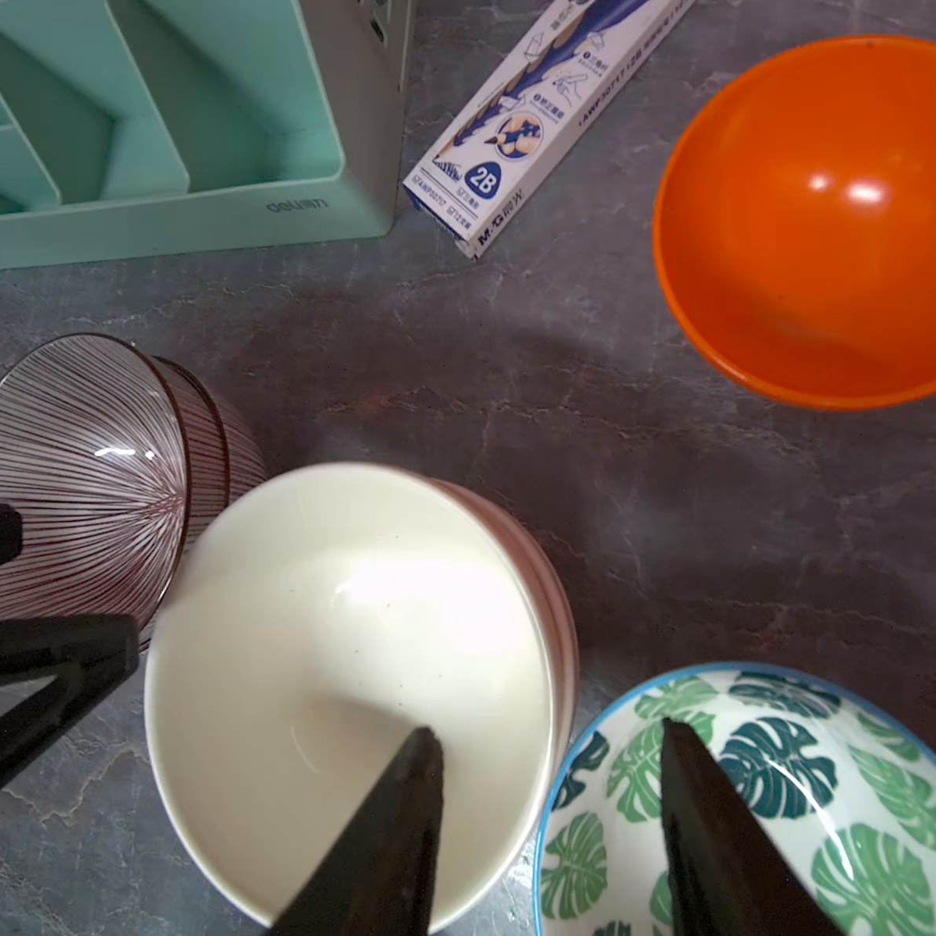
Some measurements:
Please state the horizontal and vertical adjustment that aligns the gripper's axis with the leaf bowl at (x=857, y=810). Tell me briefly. Shift 99 millimetres to the right and 79 millimetres down.
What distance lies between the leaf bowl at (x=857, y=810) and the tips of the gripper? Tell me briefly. The leaf bowl at (x=857, y=810) is 133 millimetres away.
